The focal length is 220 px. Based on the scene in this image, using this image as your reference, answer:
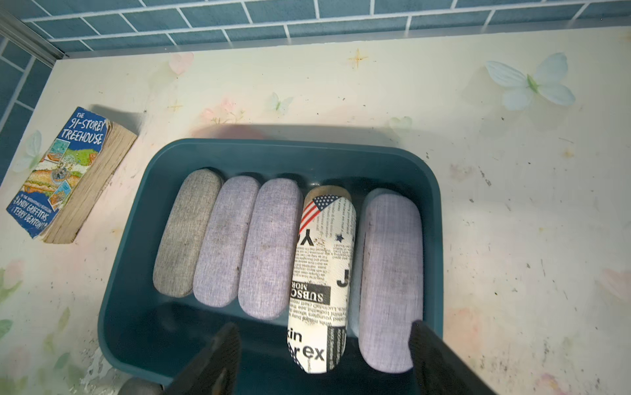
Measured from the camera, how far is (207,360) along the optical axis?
7.2cm

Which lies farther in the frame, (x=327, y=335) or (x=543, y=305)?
(x=543, y=305)

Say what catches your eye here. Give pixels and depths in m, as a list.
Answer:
- newspaper-print case [322,273]: 0.219 m

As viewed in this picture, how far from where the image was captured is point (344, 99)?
14.15 inches

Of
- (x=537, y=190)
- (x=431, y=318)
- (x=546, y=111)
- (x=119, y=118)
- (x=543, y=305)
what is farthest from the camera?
(x=119, y=118)

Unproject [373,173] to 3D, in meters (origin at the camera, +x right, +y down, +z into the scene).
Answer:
(0.073, -0.035, 0.284)

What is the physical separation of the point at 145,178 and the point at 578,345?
52.5 cm

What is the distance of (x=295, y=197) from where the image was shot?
28.6 centimetres

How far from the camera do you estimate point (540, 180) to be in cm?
28.3

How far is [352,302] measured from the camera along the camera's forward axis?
223 mm

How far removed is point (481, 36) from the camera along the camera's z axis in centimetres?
35.6

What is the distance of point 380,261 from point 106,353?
11.67 inches

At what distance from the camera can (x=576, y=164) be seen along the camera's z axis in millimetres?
281

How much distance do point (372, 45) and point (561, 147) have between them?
0.30 metres

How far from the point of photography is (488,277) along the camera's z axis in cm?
26.3

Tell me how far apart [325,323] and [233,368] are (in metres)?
0.14

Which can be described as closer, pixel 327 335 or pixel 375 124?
pixel 327 335

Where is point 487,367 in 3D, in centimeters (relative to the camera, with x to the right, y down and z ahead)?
(18.6, 16.7, 24.1)
